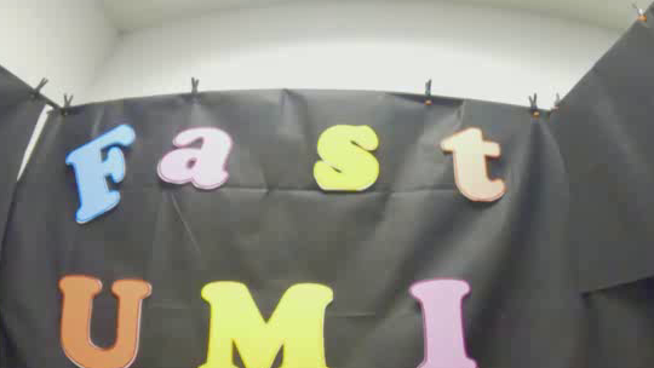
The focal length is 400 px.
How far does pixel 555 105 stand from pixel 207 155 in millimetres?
1229

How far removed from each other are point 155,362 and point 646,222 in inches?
53.20

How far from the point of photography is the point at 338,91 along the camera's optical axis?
4.473 feet

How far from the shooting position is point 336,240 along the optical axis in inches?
42.29

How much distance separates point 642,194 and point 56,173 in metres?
1.856

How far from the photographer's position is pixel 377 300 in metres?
0.974

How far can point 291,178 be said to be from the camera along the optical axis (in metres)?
1.177

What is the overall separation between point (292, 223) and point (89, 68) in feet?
7.050

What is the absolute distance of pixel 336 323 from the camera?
3.114 feet

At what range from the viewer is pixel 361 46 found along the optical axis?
203.0 cm

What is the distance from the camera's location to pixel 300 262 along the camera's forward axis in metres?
1.047

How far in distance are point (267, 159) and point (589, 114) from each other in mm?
1037

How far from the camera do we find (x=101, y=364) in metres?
0.878

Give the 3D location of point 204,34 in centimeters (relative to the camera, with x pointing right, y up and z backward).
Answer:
(-80.9, 112.8, -227.0)

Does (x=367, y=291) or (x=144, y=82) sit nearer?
(x=367, y=291)

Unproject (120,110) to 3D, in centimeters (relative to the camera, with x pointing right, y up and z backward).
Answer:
(-79.7, 35.7, -133.4)

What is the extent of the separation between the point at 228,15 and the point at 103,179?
1761mm

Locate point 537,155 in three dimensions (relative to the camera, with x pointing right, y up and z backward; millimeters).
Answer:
(703, 138, -1191)

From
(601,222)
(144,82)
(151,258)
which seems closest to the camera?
(601,222)

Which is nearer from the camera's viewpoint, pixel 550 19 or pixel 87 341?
pixel 87 341

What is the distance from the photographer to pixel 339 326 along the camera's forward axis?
945mm

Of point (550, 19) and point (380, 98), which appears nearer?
point (380, 98)

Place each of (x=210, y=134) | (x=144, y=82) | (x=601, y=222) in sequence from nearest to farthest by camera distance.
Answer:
(x=601, y=222)
(x=210, y=134)
(x=144, y=82)
